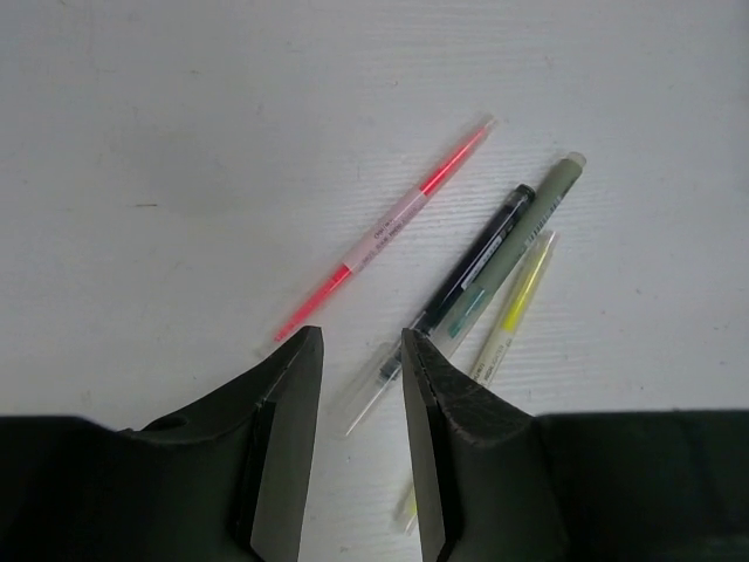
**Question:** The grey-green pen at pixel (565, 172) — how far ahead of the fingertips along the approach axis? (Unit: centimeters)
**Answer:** The grey-green pen at pixel (565, 172) is 9.8 centimeters ahead.

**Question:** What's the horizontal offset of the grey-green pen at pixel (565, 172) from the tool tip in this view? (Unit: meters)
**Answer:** 0.096 meters right.

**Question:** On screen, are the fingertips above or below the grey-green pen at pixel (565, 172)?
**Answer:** The fingertips appear below the grey-green pen at pixel (565, 172) in the camera image.

